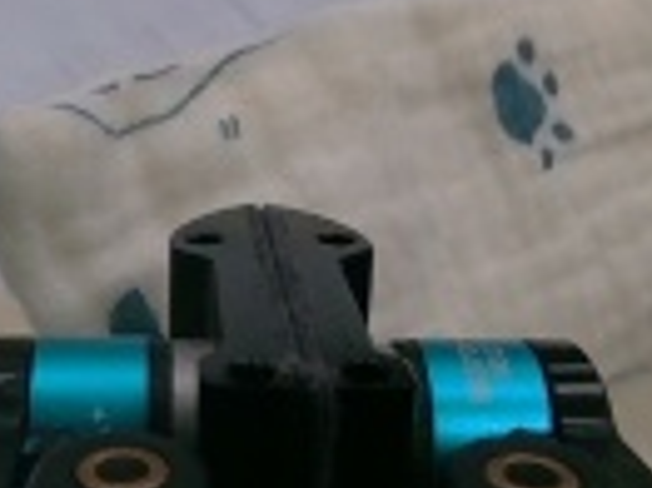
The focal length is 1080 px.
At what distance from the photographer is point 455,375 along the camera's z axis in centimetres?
8.7

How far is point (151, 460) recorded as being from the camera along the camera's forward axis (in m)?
0.07

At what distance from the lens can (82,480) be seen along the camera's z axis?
69 mm

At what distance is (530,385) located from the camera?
8.7cm

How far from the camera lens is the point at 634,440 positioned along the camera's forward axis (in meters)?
0.18
